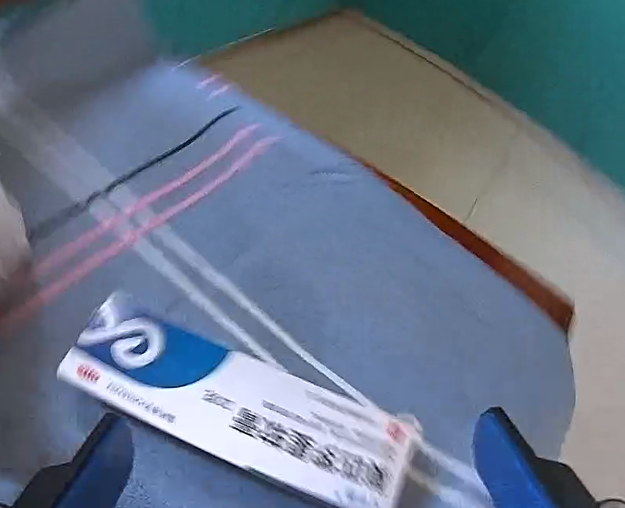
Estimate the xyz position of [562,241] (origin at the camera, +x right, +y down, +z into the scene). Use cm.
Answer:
(61.3, -4.0, 107.2)

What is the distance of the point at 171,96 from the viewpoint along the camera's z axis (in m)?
0.285

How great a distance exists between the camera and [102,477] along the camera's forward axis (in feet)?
0.270

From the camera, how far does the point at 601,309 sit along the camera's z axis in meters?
0.972

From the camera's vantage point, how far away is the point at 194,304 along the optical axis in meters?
0.203

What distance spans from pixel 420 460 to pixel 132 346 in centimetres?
12.3

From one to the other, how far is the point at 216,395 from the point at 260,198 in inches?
4.61

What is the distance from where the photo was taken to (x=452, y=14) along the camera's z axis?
125.3cm

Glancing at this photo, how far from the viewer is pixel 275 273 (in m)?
0.223

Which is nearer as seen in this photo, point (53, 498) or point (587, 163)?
point (53, 498)

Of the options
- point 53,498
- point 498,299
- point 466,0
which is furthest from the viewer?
point 466,0

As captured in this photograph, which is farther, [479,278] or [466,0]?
[466,0]

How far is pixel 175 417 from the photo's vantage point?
5.99 inches

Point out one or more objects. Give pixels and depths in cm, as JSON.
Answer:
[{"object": "box", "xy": [236, 414], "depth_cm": 15.7}]

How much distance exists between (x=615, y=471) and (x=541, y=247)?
1.738ft

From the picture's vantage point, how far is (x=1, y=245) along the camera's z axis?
0.513ft

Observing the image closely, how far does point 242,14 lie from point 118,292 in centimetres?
97.4

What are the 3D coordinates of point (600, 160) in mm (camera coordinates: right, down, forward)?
(856, -293, 1237)
